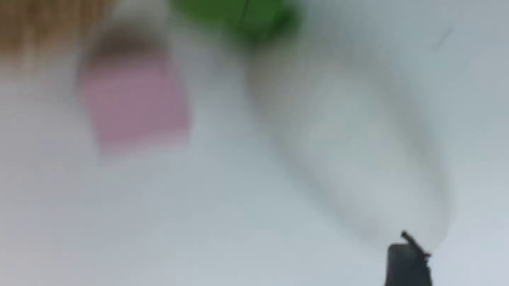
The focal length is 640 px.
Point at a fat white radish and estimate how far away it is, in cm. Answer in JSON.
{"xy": [348, 138], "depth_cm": 31.6}
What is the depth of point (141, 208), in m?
0.294
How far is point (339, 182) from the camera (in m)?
0.317
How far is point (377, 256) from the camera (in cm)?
33.1
